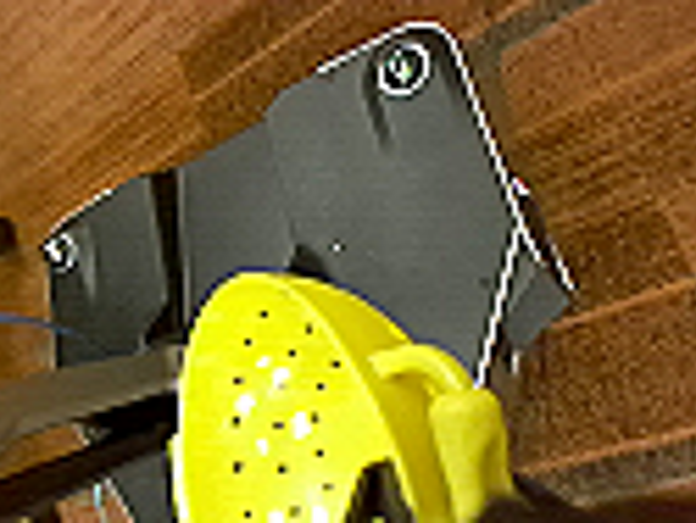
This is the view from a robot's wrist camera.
<question>Depth-wise, point (320, 108) or point (464, 336): which comes first? Tell me briefly.</question>
<answer>Point (464, 336) sits closer.</answer>
<question>What is the depth value of point (214, 197)? A rough figure will do. Tell me briefly.</question>
<answer>Roughly 632mm.</answer>
<question>is the camera less than 500mm away from point (270, 91)
(Y/N)</question>
<answer>N</answer>
<question>So how far away from us is point (620, 242) in this picture? A rough figure will do. Tell me briefly.</question>
<answer>It's roughly 668mm from the lens.</answer>
<question>How far is it from point (320, 108) over to point (214, 197)? A rough figure will do. Tell me briefly.</question>
<answer>roughly 190mm</answer>
